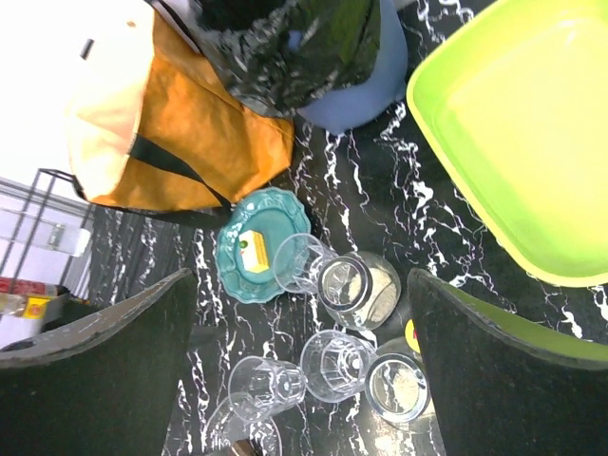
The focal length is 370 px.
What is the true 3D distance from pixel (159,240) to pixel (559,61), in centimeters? 79 cm
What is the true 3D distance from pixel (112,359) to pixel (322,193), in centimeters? 56 cm
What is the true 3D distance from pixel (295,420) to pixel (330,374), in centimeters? 10 cm
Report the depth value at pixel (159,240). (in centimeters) 84 cm
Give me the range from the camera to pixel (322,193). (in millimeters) 635 mm
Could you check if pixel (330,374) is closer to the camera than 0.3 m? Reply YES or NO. NO
